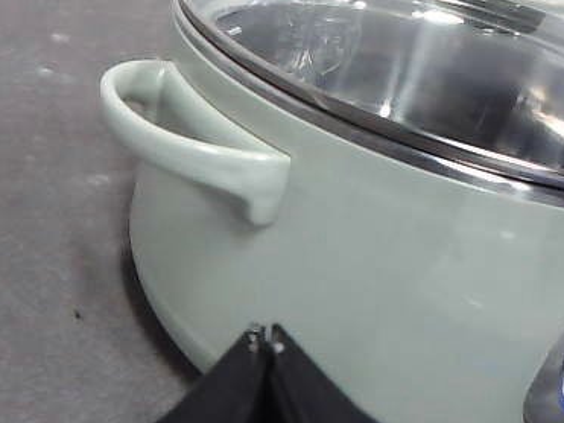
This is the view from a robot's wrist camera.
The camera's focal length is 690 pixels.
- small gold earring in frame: no
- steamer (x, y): <376, 283>
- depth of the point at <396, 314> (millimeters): 195
